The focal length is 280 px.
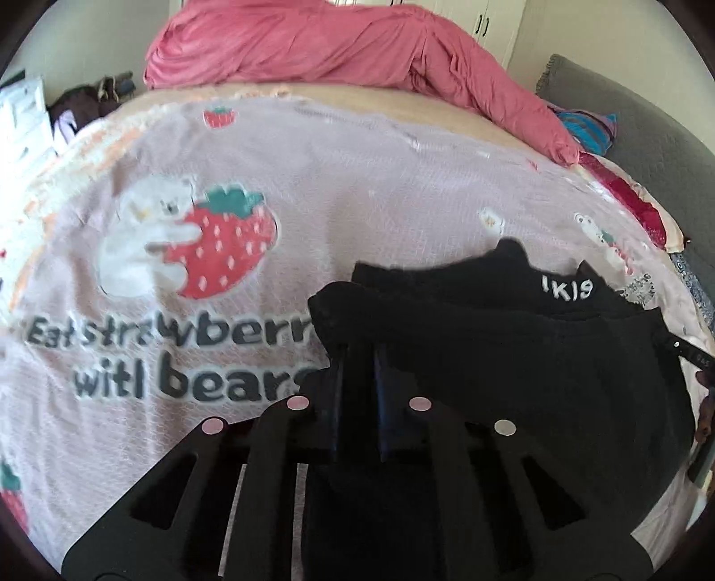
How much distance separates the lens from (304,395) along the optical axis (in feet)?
0.281

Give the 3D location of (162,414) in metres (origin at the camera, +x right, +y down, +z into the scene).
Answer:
(-0.092, 0.062, 0.095)

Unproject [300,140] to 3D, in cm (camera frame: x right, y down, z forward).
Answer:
(-6.7, -17.0, 28.9)

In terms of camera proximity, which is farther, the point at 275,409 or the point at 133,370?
the point at 133,370

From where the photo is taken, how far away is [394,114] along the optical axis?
0.511 meters

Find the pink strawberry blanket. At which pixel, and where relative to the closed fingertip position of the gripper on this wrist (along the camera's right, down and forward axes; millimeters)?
[178,313], offset (-103, -18, 4)

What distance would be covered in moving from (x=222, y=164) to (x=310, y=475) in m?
0.276

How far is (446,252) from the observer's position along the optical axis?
213 millimetres

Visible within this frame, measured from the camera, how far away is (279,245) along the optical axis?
0.611 ft

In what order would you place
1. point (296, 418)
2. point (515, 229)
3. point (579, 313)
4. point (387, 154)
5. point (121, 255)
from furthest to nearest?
1. point (387, 154)
2. point (515, 229)
3. point (579, 313)
4. point (121, 255)
5. point (296, 418)

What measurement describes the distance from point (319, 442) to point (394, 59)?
40.22 inches

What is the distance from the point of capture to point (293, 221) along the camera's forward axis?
203 millimetres

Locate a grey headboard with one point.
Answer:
(648, 142)

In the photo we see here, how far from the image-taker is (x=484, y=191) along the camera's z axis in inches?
11.49

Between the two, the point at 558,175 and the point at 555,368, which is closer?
the point at 555,368

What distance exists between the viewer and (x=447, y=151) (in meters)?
0.382

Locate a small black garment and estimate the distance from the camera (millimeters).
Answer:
[514, 357], 145 millimeters

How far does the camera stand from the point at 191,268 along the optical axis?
157 millimetres

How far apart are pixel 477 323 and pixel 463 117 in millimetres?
808

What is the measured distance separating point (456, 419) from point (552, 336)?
14.4cm
